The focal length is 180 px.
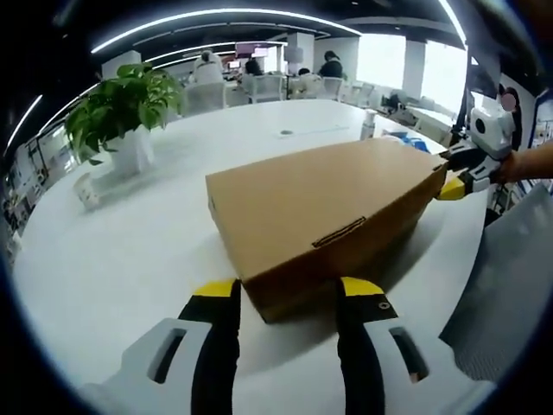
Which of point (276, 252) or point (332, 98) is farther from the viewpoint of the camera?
point (332, 98)

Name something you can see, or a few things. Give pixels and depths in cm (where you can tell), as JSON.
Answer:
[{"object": "white table", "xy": [129, 252]}, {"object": "shoe box", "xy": [320, 216], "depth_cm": 12.5}]

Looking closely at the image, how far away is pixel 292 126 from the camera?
61.1cm

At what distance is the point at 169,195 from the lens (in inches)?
12.36

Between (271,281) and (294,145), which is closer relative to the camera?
(271,281)

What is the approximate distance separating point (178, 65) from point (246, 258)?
23.098 ft

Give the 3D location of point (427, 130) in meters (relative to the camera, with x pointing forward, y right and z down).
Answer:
(1.771, 1.928, -0.947)

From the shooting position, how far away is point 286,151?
0.446m

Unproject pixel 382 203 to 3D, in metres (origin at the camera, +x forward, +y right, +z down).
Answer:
(0.128, 0.076, 0.002)

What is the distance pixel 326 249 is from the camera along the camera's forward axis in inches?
4.09

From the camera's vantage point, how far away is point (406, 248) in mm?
221

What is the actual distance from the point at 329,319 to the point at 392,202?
0.435 feet

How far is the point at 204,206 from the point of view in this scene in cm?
29.3

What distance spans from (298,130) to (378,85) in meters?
4.623

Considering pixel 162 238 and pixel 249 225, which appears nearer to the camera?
pixel 249 225

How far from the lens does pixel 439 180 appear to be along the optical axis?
0.174 metres

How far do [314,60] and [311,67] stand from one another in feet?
1.719

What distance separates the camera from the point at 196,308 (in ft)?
0.235
